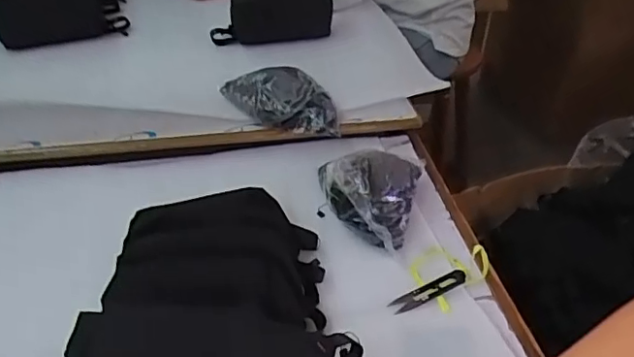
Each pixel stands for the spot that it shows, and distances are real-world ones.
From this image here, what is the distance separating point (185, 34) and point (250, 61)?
134mm

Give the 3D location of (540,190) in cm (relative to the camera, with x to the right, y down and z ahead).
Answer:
(43.6, 2.4, 111.6)

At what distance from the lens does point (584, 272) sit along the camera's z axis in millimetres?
1084

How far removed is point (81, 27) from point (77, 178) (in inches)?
17.40

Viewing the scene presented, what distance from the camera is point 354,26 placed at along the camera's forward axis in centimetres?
114.7

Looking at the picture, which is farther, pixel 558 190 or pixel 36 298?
pixel 558 190

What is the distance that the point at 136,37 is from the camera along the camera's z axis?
110.3 centimetres

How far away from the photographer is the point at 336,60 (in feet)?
3.757

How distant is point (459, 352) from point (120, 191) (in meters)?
0.491

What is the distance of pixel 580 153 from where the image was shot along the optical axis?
1.137 meters

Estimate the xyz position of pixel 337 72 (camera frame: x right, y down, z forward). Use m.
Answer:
(0.043, -0.218, 1.176)

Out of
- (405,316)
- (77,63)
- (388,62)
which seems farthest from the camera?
(388,62)

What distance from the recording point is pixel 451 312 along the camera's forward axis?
0.617 metres

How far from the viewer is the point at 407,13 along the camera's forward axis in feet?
4.057

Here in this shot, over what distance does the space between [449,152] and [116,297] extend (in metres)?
1.661

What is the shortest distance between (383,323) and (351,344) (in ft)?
0.398

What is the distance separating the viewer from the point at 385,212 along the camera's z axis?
68.7cm

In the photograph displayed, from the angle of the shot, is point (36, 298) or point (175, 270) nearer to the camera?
point (175, 270)

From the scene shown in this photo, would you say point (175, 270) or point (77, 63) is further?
point (77, 63)

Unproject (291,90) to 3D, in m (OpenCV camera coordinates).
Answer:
(-0.037, -0.126, 0.821)

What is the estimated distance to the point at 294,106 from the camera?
812mm

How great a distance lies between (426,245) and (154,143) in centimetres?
40.8

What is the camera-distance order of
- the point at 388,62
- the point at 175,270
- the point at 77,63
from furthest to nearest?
1. the point at 388,62
2. the point at 77,63
3. the point at 175,270
